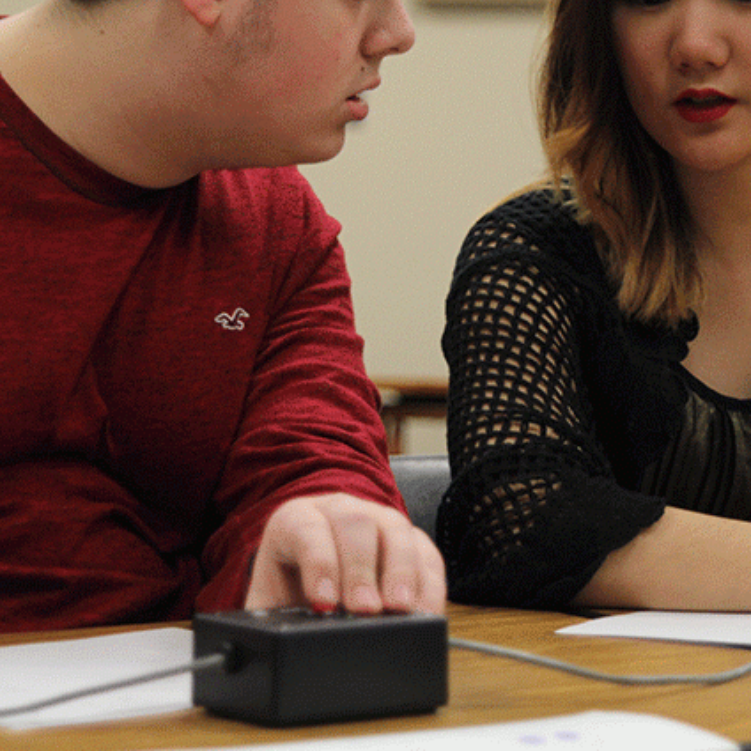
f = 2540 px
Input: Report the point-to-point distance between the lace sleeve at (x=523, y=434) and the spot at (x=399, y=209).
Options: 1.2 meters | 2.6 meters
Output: 2.6 meters
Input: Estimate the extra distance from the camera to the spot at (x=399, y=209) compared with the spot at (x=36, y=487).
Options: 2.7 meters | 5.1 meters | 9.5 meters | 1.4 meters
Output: 2.7 meters
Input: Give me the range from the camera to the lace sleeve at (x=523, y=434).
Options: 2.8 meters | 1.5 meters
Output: 1.5 meters
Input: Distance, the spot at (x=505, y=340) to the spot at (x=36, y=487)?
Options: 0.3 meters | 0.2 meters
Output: 0.3 meters
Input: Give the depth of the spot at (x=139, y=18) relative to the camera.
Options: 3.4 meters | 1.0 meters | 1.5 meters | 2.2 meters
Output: 1.5 meters
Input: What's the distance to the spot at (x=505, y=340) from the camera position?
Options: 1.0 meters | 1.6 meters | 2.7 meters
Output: 1.6 meters
